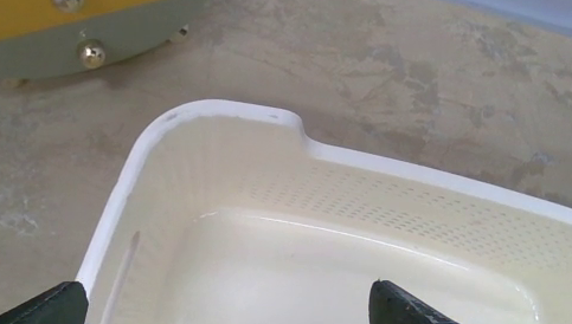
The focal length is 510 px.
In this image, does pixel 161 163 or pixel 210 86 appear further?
pixel 210 86

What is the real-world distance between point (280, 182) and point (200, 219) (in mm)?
110

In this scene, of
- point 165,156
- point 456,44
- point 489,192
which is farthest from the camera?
point 456,44

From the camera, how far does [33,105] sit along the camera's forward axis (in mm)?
451

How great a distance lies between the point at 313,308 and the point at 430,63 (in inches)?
10.57

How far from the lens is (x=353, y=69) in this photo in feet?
1.67

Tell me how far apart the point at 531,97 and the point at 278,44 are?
0.844 feet

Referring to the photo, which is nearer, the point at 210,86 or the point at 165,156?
the point at 165,156

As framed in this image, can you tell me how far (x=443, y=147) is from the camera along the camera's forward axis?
498 millimetres

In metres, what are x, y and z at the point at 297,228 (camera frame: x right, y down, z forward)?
(0.010, 0.060, 0.449)

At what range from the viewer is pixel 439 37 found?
534 mm

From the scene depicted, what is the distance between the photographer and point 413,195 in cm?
33.7

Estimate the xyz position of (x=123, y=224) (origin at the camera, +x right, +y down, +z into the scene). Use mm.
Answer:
(-82, 31, 251)

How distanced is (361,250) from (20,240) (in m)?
0.29

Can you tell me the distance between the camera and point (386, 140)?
0.49 m

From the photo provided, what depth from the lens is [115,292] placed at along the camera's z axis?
27.5 cm

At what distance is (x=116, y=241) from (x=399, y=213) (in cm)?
22.0

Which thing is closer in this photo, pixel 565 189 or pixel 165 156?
pixel 165 156

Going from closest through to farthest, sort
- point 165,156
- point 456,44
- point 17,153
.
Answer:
1. point 165,156
2. point 17,153
3. point 456,44

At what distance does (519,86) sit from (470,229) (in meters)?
0.22

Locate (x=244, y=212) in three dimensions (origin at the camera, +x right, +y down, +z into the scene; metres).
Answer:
(-0.037, 0.045, 0.446)

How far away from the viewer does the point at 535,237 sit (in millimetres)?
355

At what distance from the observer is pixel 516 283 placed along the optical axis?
18.09 inches
